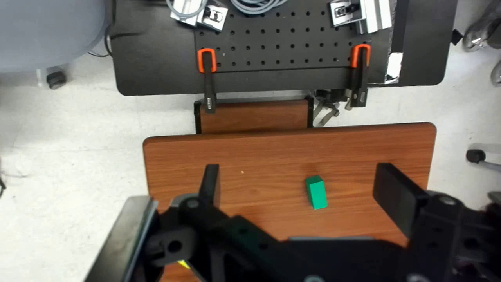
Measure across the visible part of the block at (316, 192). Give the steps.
Real size ≈ 6.8 cm
Opposite edges: (313, 176), (319, 208)
Size in the image = sqrt((319 - 313)^2 + (208 - 176)^2) = 33 px
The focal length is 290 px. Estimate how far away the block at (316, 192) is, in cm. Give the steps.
Depth = focal length * real size / size in the image = 290 * 6.8 / 33 = 59.8 cm
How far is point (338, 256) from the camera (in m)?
0.089
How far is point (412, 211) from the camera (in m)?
0.127
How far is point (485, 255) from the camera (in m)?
0.113
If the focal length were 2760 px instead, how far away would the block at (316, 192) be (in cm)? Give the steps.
Depth = focal length * real size / size in the image = 2760 * 6.8 / 33 = 568.7 cm
